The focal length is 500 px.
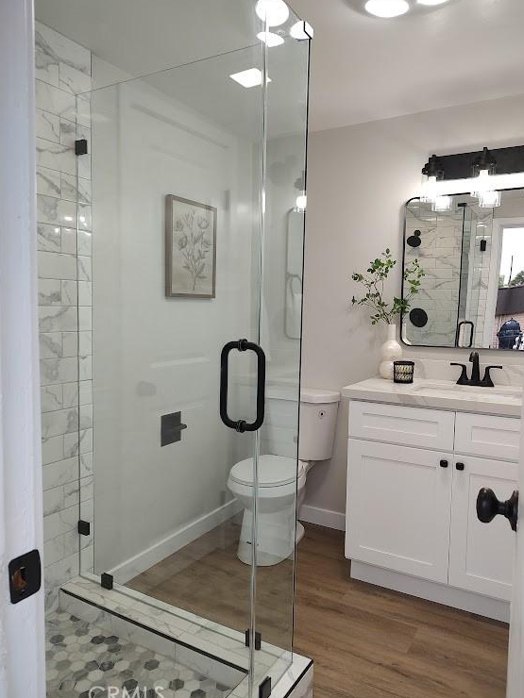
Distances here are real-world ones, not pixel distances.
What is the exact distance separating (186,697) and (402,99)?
2740mm

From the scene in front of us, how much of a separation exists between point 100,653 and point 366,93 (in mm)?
2659

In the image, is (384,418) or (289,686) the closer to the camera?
(289,686)

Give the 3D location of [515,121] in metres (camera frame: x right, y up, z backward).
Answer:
(1.27, 1.14, -2.51)

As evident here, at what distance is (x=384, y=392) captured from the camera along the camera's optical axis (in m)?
2.37

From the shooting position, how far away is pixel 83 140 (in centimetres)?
180

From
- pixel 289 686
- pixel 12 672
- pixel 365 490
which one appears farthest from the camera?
pixel 365 490

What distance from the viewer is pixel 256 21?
4.91 ft

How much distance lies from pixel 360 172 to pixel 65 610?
261 cm

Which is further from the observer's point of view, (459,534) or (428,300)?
(428,300)

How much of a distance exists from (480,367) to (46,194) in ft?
7.12

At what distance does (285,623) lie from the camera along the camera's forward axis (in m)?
1.72

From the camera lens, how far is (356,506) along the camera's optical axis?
2.48 metres

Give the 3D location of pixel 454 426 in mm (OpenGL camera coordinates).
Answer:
(855, -346, -2236)

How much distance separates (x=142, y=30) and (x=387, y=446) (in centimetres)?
198

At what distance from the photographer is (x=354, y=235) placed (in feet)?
9.84

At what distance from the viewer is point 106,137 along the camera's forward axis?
1.85 metres

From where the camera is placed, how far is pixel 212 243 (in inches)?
66.2

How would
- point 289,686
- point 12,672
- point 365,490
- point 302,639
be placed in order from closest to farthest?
point 12,672
point 289,686
point 302,639
point 365,490

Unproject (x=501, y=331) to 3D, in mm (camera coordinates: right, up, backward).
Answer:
(1233, 90, -2587)

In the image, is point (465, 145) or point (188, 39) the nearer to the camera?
point (188, 39)

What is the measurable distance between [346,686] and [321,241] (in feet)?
7.49

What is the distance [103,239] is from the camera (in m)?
1.85
